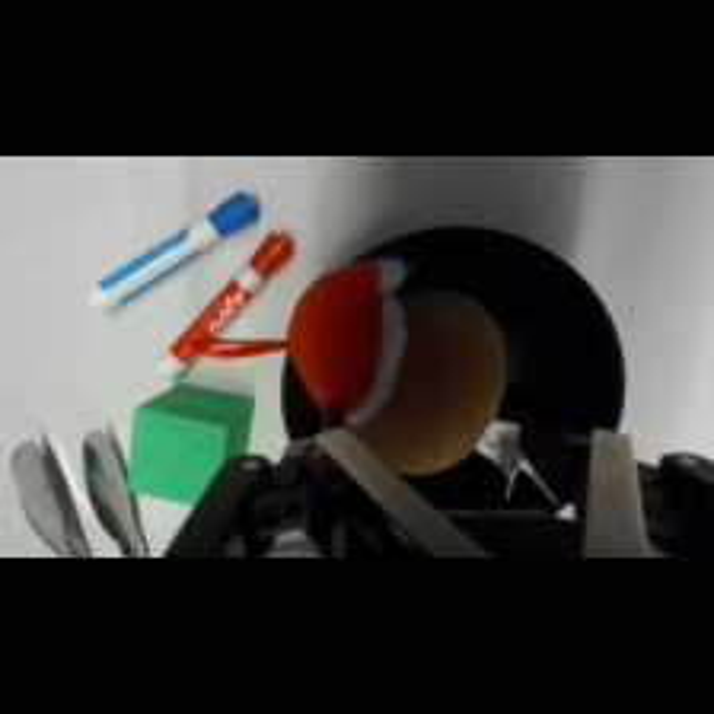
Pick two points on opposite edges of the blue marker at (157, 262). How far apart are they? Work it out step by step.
Real size: about 12.5 cm
Edges: (93, 305), (256, 199)
Apparent size = sqrt((256 - 93)^2 + (305 - 199)^2) = 194 px
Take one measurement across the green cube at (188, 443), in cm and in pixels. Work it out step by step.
Real size: about 7.4 cm
Edges: (176, 503), (200, 387)
Apparent size = sqrt((200 - 176)^2 + (503 - 387)^2) = 118 px
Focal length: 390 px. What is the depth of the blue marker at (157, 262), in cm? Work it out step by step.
Distance = focal length * real size / apparent size = 390 * 12.5 / 194 = 25.1 cm
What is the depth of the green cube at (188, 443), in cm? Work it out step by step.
Distance = focal length * real size / apparent size = 390 * 7.4 / 118 = 24.5 cm
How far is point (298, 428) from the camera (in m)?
0.213
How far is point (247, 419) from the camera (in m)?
0.261
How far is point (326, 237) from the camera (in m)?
0.248
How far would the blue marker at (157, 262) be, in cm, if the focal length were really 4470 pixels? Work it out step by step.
Distance = focal length * real size / apparent size = 4470 * 12.5 / 194 = 288.0 cm
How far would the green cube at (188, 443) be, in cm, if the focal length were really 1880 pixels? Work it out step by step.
Distance = focal length * real size / apparent size = 1880 * 7.4 / 118 = 117.9 cm
